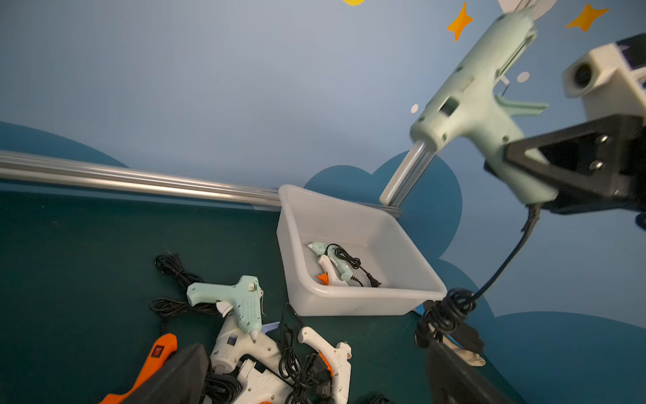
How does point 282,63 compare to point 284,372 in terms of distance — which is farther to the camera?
point 282,63

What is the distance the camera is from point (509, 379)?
564mm

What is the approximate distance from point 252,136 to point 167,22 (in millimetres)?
217

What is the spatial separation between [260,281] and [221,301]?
10.7 cm

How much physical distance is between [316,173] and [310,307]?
35.0 cm

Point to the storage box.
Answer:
[350, 304]

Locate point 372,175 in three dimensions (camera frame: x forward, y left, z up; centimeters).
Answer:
(73.8, -17.5, 11.4)

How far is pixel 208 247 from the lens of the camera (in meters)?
0.455

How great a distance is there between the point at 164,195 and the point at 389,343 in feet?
1.859

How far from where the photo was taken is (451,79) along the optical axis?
0.758ft

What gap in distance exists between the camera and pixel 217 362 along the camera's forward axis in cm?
29.9

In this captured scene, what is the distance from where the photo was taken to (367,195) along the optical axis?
2.582ft

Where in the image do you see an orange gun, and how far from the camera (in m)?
(153, 360), 0.279 m

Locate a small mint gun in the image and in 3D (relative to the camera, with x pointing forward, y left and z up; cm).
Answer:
[241, 301], at (34.4, 11.8, -12.6)

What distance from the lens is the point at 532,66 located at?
0.531 metres

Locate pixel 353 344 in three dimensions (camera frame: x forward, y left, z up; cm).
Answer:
(44.1, -6.6, -24.0)

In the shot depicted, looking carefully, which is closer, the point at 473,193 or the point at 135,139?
the point at 135,139

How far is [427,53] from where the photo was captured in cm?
55.2

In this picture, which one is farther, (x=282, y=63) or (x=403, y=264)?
(x=403, y=264)

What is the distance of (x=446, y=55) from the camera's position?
1.887 ft
